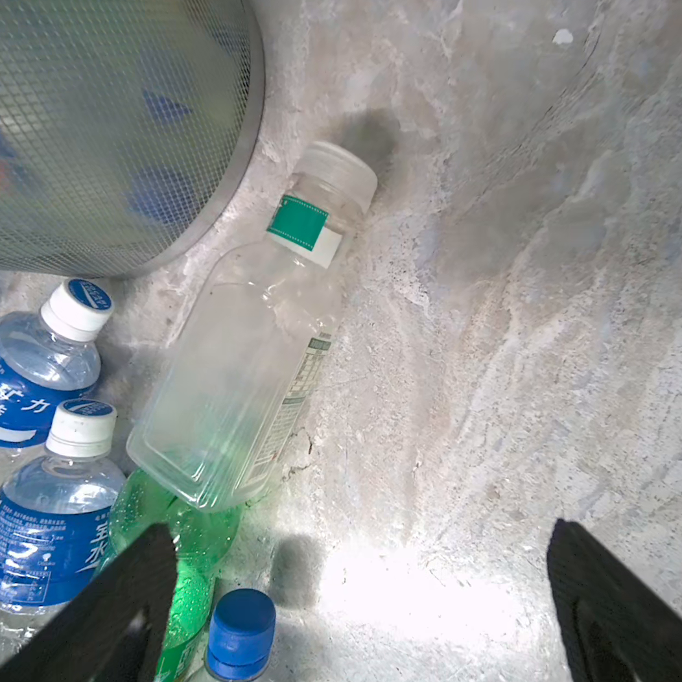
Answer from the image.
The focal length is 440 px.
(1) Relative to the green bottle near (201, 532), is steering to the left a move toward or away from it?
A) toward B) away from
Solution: A) toward
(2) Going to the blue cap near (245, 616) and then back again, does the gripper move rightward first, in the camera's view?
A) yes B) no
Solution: B) no
